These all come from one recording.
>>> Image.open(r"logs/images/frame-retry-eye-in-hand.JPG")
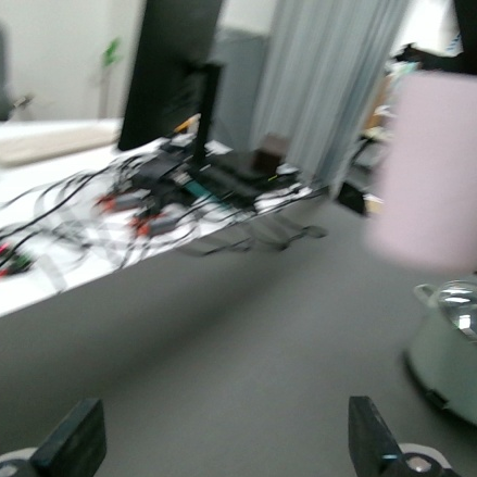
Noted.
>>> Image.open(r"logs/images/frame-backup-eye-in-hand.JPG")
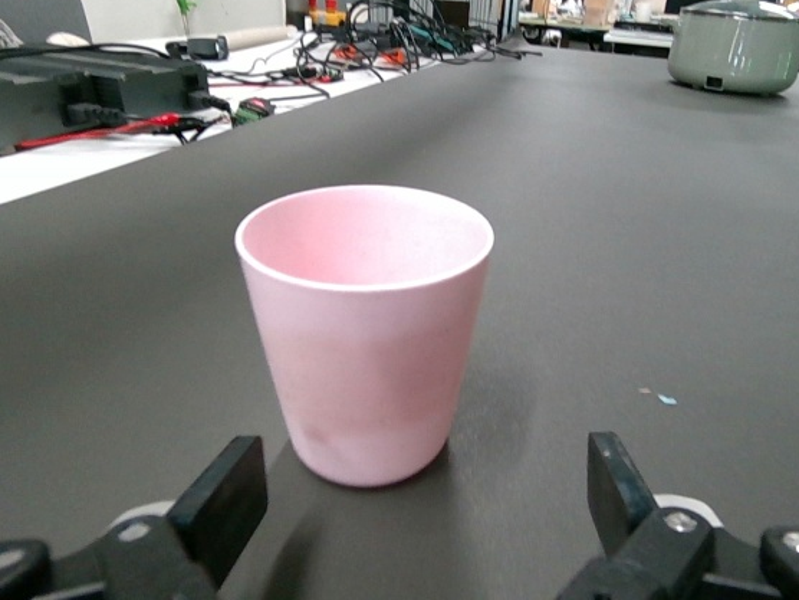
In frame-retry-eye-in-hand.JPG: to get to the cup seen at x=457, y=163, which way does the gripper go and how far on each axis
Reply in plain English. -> You'd move 11.3 centimeters right, 10.9 centimeters up and 5.6 centimeters forward.
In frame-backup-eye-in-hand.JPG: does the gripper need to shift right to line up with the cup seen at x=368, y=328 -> Nope
